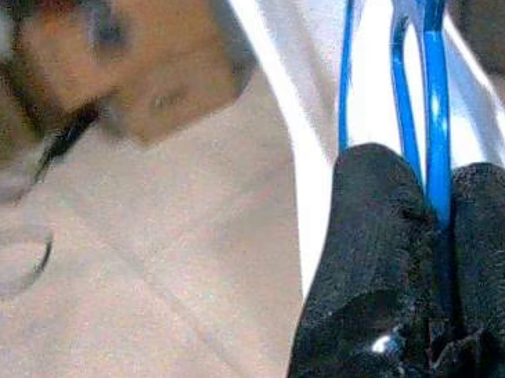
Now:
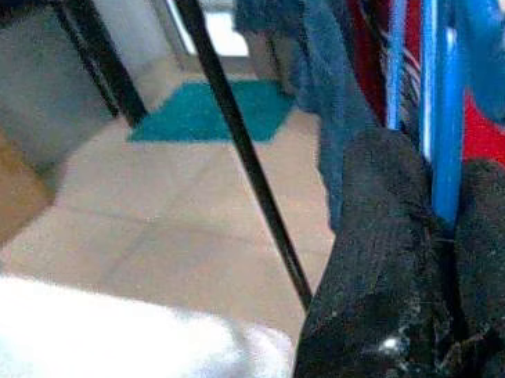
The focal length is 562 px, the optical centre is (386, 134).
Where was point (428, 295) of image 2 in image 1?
on the gripper
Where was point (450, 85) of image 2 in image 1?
moved
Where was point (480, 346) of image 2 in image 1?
on the gripper
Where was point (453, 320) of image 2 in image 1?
on the gripper
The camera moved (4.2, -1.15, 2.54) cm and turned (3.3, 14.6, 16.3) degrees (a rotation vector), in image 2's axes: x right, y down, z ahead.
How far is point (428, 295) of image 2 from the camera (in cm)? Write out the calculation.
Match in image 1: it moves with the camera, so can't triangulate
Depth by eye: about 6.2 cm
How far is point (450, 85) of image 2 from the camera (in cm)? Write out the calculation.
Match in image 1: it moved, so can't triangulate
Depth by eye: about 8.0 cm
